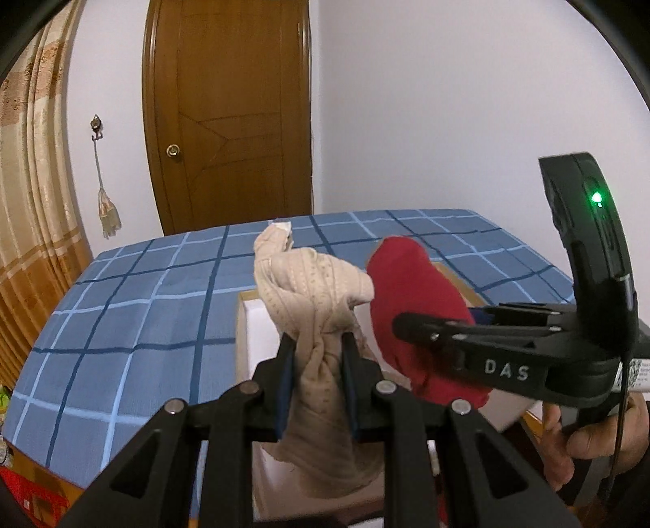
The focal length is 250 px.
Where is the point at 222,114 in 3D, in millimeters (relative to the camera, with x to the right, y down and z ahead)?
(-476, -810, 970)

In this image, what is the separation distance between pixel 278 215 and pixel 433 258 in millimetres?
1154

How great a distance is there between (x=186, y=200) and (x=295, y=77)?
906 millimetres

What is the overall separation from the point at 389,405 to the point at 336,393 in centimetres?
3.2

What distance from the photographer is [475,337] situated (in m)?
0.100

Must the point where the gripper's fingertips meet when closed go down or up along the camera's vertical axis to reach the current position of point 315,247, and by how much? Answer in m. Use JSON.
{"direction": "up", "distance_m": 0.094}

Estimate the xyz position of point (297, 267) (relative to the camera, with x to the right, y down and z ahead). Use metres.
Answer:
(-0.011, -0.006, 0.132)

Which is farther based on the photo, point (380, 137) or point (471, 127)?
point (380, 137)

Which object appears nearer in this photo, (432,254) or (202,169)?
(432,254)

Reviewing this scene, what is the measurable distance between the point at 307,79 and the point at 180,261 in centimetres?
129.4

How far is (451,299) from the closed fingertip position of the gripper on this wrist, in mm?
92

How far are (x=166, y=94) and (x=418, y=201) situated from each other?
1255 mm

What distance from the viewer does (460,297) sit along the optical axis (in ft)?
0.489

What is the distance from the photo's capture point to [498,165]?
0.561 metres

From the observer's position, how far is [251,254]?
45.2 centimetres

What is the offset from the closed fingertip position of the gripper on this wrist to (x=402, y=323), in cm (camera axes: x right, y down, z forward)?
(5.6, -0.5, 2.5)

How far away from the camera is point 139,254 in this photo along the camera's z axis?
0.474 m

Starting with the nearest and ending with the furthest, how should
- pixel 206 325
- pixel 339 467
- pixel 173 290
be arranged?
pixel 339 467
pixel 206 325
pixel 173 290

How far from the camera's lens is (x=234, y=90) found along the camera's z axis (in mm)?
930

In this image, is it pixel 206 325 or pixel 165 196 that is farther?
pixel 165 196

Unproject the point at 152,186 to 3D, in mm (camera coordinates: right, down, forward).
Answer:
(-807, -445, 950)

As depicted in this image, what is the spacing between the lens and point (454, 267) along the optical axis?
41.0cm

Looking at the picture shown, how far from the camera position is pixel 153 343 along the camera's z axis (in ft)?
0.862

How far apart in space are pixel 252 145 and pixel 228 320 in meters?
1.153

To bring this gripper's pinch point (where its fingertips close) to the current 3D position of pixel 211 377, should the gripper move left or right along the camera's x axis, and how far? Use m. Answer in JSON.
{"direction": "left", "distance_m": 0.113}

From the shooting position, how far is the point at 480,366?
0.079 meters

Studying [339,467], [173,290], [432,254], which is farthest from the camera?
[432,254]
